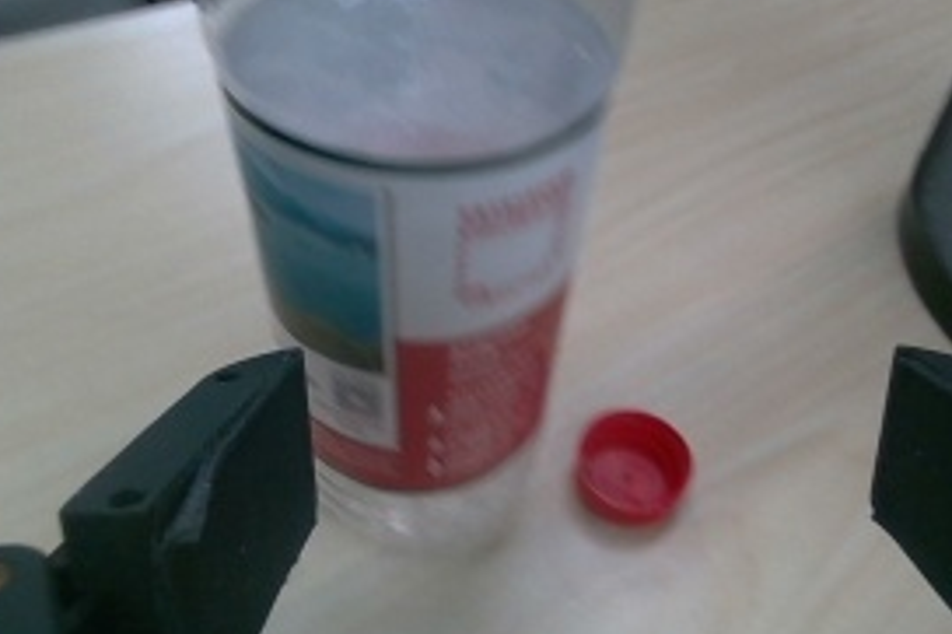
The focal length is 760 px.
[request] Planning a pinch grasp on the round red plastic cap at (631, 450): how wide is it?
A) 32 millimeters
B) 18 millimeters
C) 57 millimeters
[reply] A)
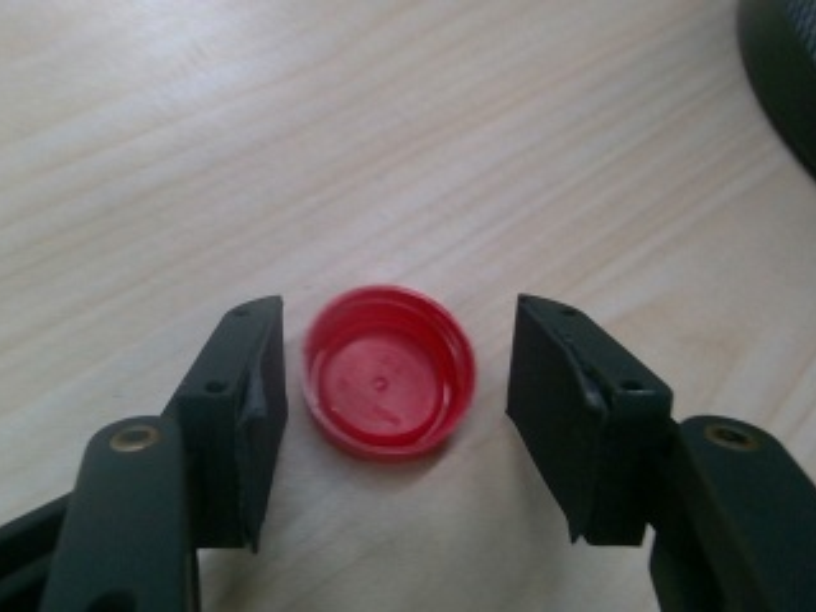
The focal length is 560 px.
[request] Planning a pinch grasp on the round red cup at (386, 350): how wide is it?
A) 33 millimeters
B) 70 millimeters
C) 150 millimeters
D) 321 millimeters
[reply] A)
